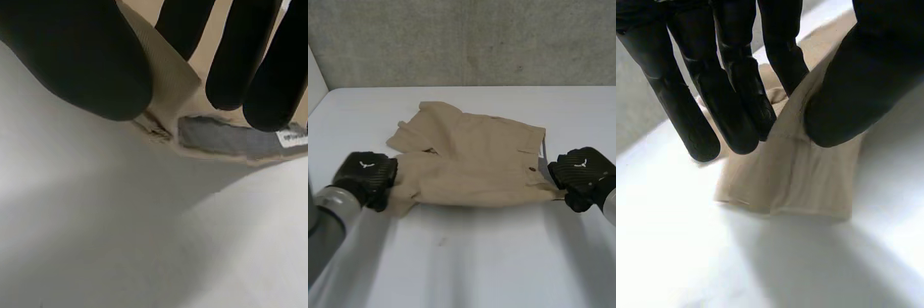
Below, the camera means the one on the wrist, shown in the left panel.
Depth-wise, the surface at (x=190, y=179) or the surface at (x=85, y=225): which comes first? The surface at (x=85, y=225).
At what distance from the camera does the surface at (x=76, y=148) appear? 9.1 inches.
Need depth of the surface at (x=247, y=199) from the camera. 10.6 inches.
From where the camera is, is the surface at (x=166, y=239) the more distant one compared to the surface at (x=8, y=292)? Yes.
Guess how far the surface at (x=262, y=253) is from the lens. 9.7 inches.
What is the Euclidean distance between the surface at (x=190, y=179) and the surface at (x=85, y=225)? 3.1 inches.
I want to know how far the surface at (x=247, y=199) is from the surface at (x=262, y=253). 1.5 inches.
